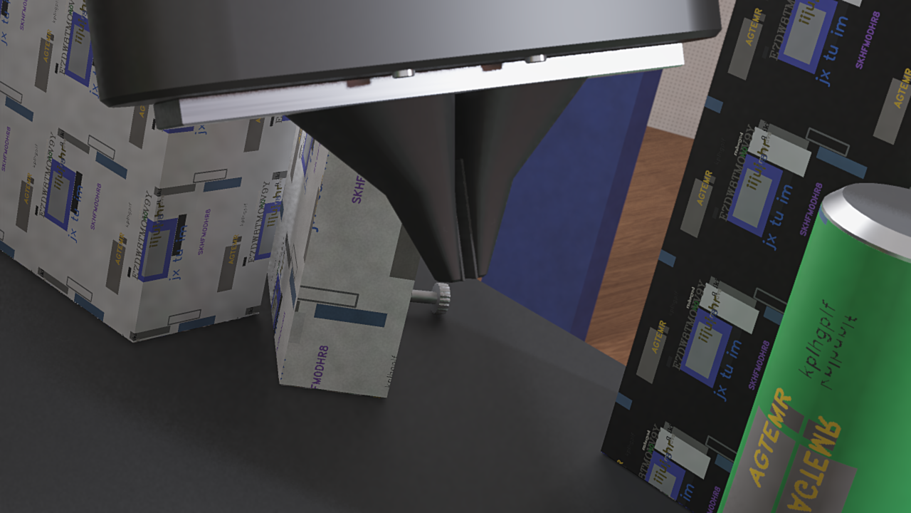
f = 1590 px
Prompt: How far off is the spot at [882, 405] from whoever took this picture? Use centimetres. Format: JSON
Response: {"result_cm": 40.3}

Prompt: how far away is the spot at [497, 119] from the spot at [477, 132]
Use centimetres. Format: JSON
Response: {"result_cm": 0.6}

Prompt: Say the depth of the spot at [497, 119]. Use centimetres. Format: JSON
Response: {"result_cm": 35.7}

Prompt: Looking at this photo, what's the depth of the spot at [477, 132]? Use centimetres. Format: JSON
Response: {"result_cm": 36.0}

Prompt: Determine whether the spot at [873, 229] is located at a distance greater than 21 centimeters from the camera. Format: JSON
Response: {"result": true}

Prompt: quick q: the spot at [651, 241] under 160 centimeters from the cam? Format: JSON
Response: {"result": false}

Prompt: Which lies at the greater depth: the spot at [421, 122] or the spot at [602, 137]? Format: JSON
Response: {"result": "spot at [602, 137]"}

